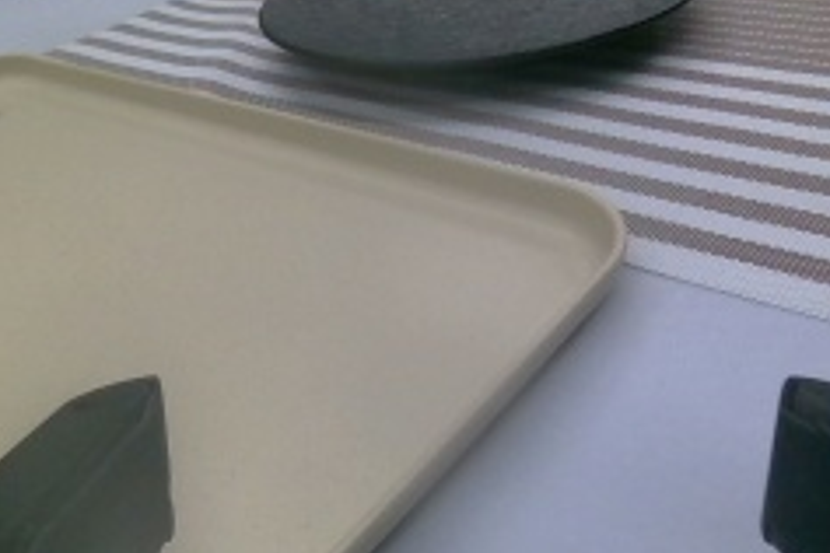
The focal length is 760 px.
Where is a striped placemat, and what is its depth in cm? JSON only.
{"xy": [779, 127], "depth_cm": 26.0}
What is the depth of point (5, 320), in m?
0.227
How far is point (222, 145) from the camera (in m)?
0.300
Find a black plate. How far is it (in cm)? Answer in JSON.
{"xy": [390, 8], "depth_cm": 38.8}
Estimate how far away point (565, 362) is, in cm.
18.5
